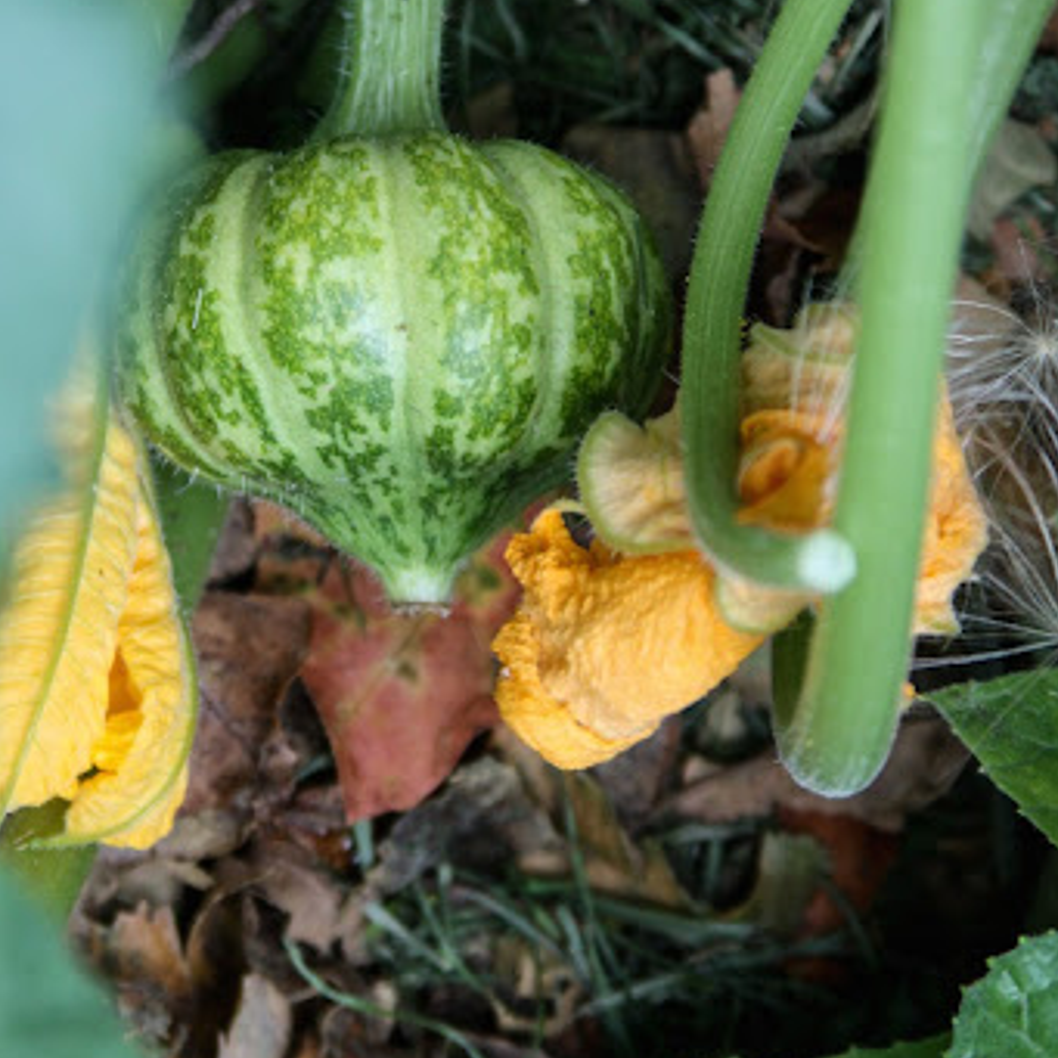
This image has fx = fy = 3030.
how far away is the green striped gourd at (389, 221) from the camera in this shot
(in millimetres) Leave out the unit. 502
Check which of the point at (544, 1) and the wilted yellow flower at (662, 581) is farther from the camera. point at (544, 1)
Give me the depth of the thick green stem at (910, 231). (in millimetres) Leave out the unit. 402
